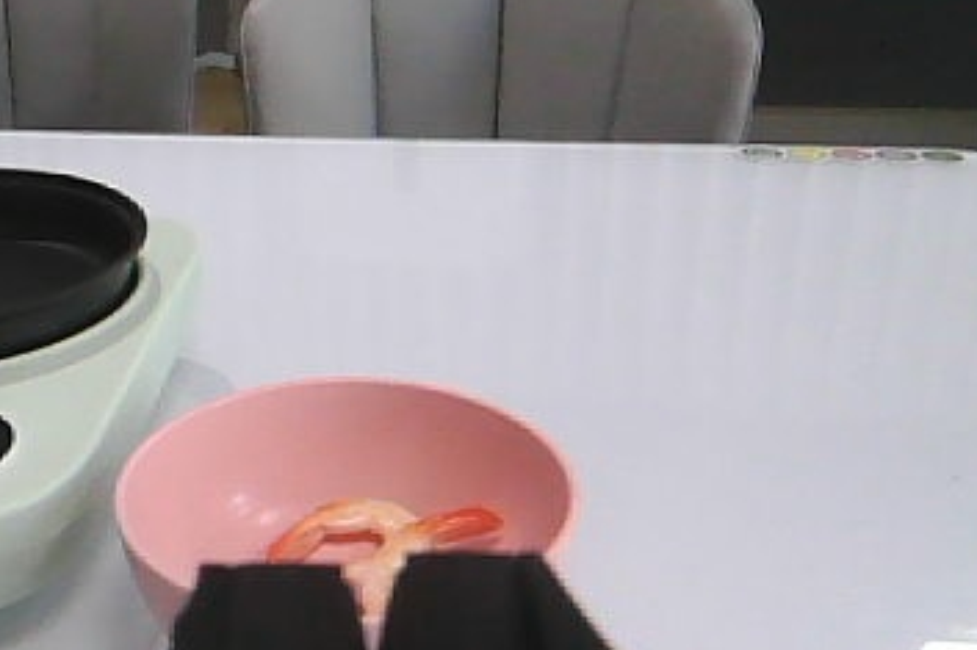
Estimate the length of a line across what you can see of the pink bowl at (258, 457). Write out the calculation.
Real size ≈ 13.2 cm
Edge pixels: (121, 524), (548, 443)
Apparent size = √((548 − 121)² + (524 − 443)²) = 435 px
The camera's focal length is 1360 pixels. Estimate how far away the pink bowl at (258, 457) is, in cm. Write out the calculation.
Depth = focal length × real size ÷ apparent size = 1360 × 13.2 ÷ 435 = 41.3 cm
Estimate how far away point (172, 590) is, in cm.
35.0
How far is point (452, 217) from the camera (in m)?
0.773
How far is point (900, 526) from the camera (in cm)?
48.4
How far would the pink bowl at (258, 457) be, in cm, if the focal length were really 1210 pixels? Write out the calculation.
Depth = focal length × real size ÷ apparent size = 1210 × 13.2 ÷ 435 = 36.7 cm
